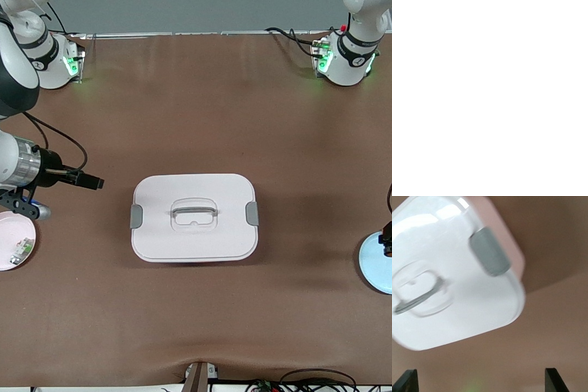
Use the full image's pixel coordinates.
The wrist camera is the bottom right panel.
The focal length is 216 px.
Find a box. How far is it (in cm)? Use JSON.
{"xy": [433, 265], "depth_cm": 33.3}
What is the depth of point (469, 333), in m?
0.392
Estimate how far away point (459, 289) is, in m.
0.342
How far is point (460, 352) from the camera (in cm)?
68.1
